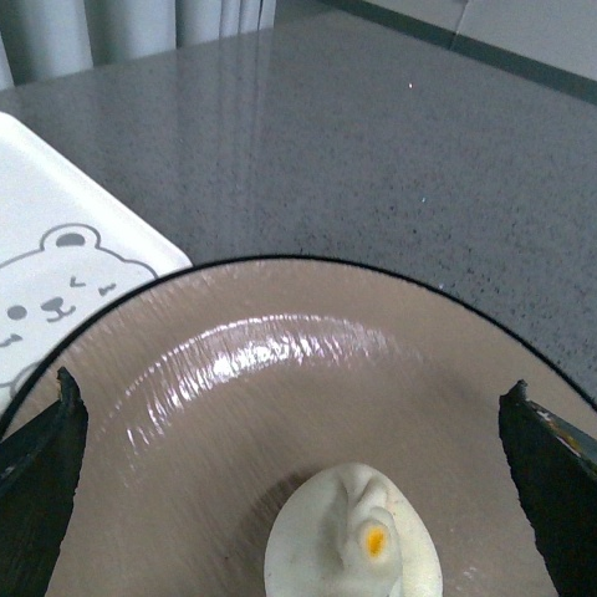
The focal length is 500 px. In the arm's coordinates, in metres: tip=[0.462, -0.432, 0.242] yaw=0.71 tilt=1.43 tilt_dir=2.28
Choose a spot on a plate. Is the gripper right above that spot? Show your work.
Plate: at (239, 378)
Where the gripper would land: (263, 573)
Error right in the picture ≈ -0.008 m
Error up in the picture ≈ 0.080 m
Picture right, in the arm's axes = (cos(yaw), sin(yaw)) = (cos(0.71), sin(0.71)) = (0.758, 0.652)
Picture up, in the arm's axes = (-sin(yaw), cos(yaw)) = (-0.652, 0.758)
Move = error right × picture right + error up × picture up = -0.008 × (0.758, 0.652) + 0.080 × (-0.652, 0.758) = (-0.058, 0.055) m
Target = tip + move = (0.462, -0.432) + (-0.058, 0.055) = (0.404, -0.377) m
Length of the move = √((-0.058)² + 0.055²) = 0.080 m
Lined up (within 0.02 m)? 0.080 ≥ 0.02, so no
